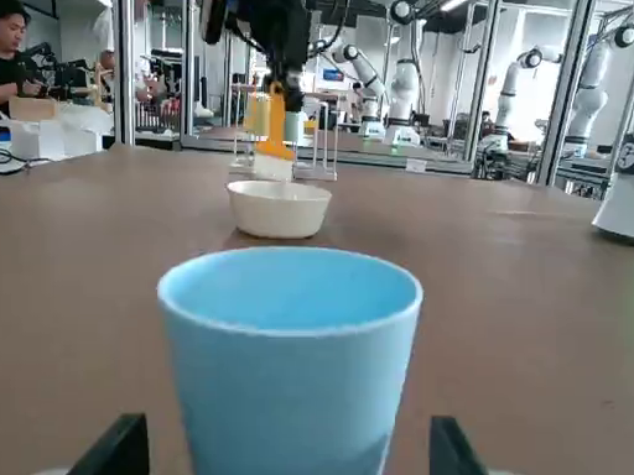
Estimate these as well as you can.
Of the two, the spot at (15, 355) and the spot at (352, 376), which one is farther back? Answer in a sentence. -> Between the spot at (352, 376) and the spot at (15, 355), the one that lies farther from the camera is the spot at (15, 355).
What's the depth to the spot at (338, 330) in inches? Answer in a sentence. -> Seen from the camera, the spot at (338, 330) lies at a depth of 4.2in.
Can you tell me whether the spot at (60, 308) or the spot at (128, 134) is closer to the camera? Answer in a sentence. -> The spot at (60, 308) and the spot at (128, 134) differ in depth, and the closer of them is the spot at (60, 308).
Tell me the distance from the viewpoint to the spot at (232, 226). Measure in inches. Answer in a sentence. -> The distance between the lens and the spot at (232, 226) is 21.7in.
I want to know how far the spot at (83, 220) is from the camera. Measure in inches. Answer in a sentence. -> The spot at (83, 220) lies at roughly 20.5in from the camera.
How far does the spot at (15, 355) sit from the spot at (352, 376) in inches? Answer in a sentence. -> A straight line from the spot at (352, 376) to the spot at (15, 355) would be 8.3in long.
